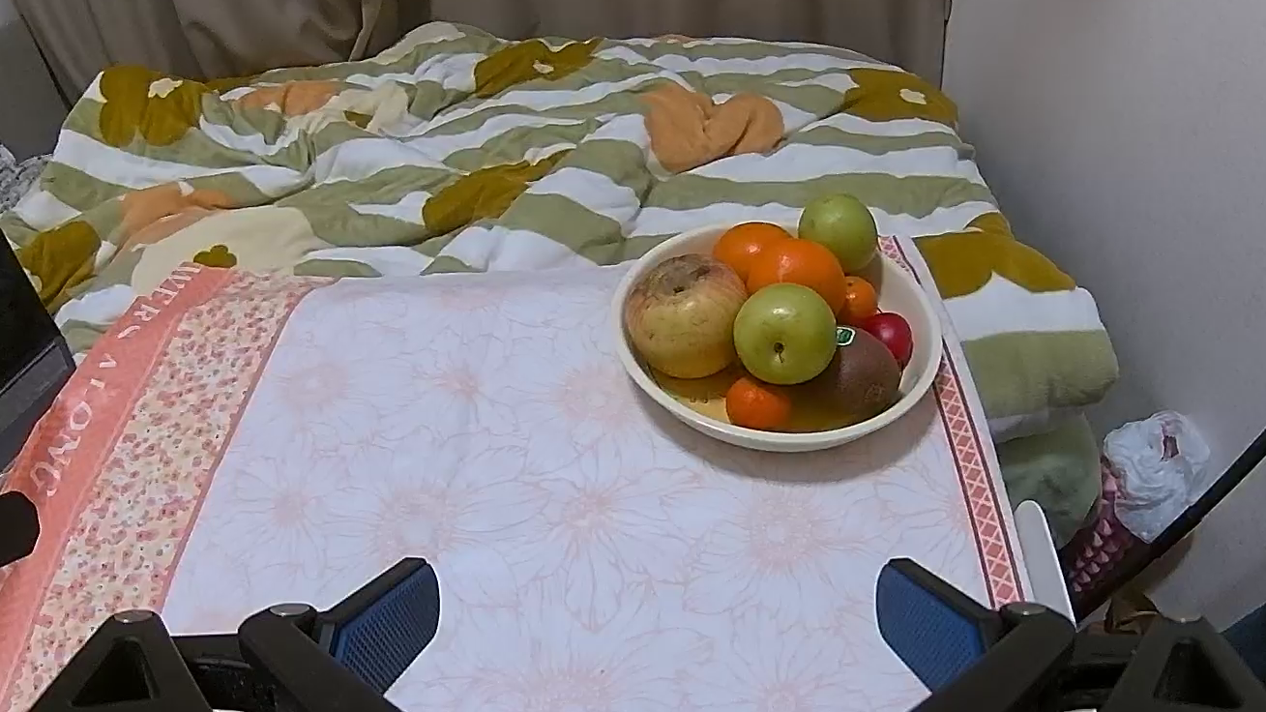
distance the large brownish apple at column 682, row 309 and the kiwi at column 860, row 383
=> Looks like 106 mm.
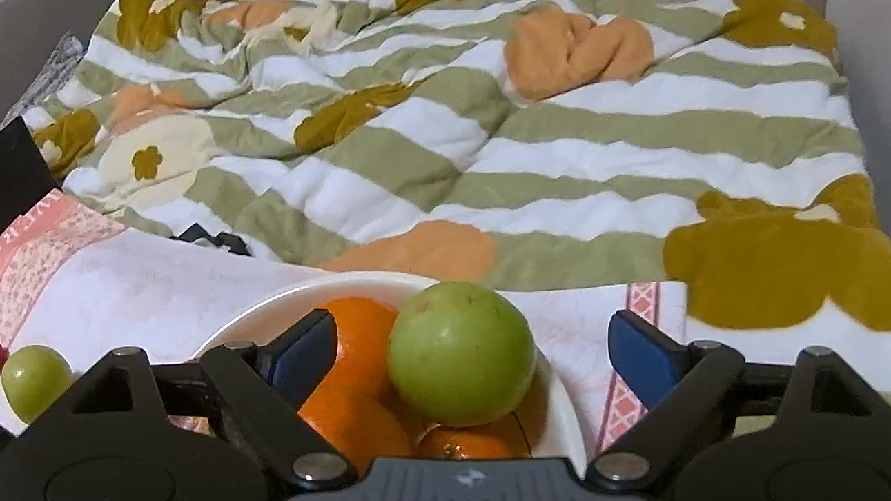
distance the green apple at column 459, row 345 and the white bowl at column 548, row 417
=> Looks like 50 mm.
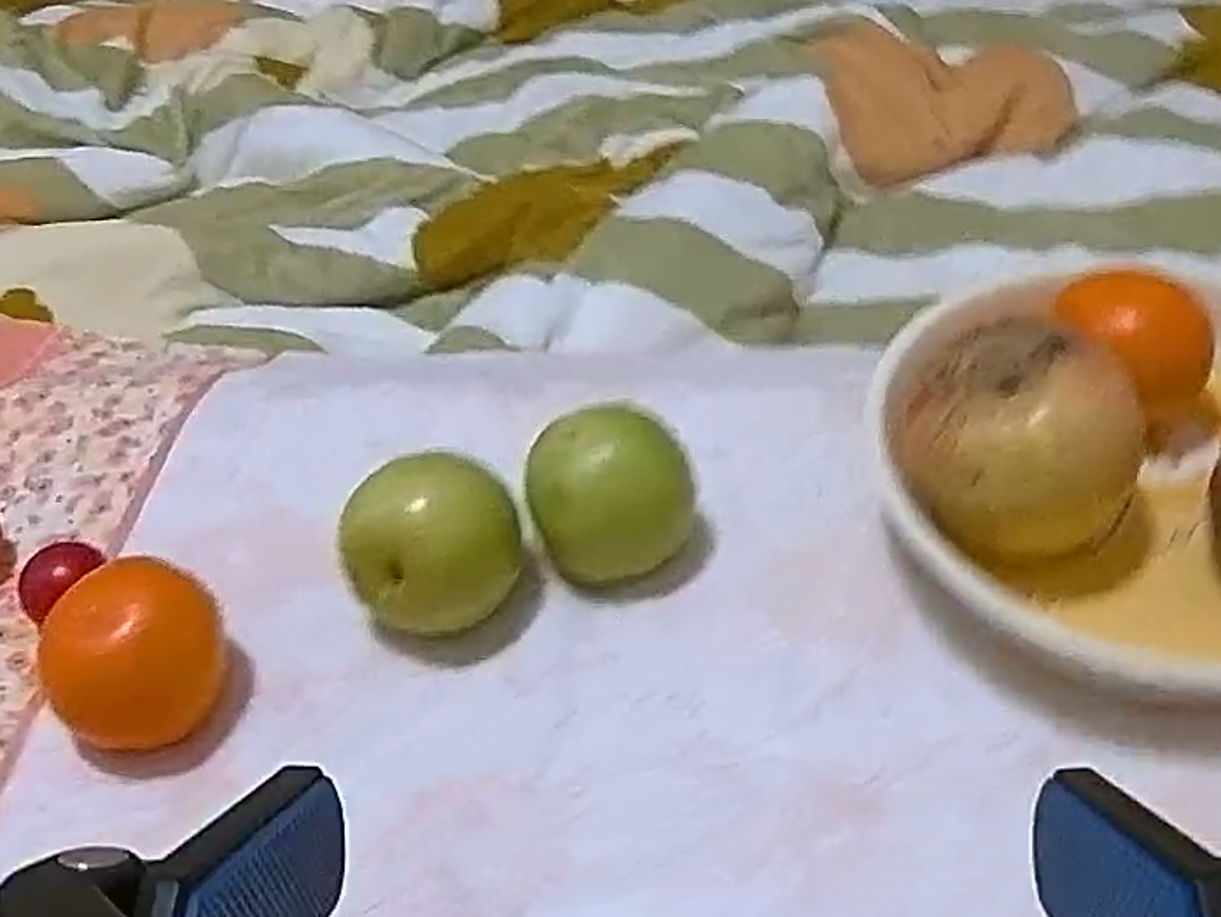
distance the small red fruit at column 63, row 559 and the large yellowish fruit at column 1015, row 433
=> Looks like 298 mm.
